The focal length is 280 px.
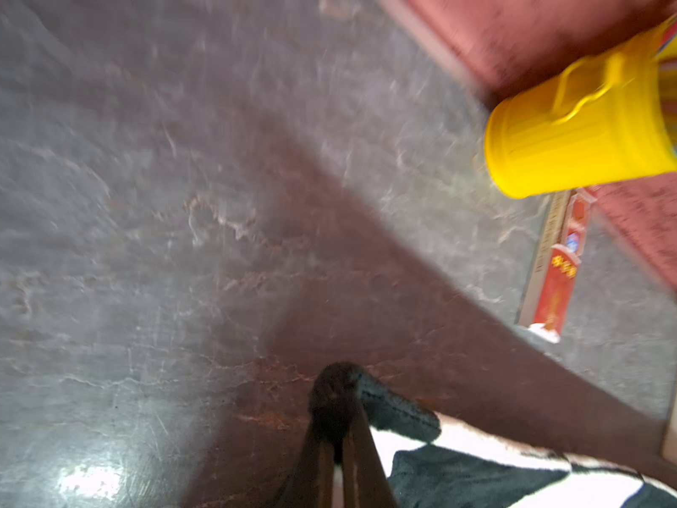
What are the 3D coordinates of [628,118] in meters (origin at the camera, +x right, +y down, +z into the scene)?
(0.182, -0.079, 0.178)

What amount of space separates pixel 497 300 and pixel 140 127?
1.049ft

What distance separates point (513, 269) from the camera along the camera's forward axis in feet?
0.957

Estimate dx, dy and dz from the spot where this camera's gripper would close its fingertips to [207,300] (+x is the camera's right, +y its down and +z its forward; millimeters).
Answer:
(-84, -22, 87)

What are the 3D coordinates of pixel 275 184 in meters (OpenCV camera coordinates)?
(-0.044, -0.045, 0.197)

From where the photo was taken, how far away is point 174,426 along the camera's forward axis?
17.6cm

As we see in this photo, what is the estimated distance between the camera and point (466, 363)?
0.269 m

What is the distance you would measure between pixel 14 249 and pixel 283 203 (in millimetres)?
143

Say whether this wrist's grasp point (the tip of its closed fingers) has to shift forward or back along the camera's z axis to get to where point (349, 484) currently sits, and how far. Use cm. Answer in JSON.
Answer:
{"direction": "back", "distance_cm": 3.1}

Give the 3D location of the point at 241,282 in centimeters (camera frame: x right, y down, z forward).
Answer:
(-6.5, 1.8, 19.0)

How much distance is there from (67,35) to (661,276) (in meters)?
0.736

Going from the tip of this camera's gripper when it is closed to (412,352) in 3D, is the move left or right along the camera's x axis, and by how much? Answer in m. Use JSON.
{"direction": "right", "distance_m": 0.064}

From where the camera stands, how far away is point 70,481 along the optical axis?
0.157m

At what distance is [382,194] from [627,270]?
379 millimetres

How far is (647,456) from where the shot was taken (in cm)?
40.5

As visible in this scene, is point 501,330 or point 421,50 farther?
point 501,330

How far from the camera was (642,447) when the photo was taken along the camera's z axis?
40.0 centimetres

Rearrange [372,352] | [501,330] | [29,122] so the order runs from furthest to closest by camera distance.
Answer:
[501,330] > [372,352] > [29,122]

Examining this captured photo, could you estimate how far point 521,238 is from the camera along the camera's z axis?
0.970 ft

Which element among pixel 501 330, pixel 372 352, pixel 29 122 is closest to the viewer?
pixel 29 122

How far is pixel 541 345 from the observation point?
311 mm

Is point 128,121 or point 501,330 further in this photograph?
point 501,330

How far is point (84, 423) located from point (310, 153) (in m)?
0.205

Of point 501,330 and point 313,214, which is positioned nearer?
point 313,214

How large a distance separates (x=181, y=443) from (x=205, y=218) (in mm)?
133

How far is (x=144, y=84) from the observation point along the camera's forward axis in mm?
167

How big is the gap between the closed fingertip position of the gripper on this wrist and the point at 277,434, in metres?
0.133
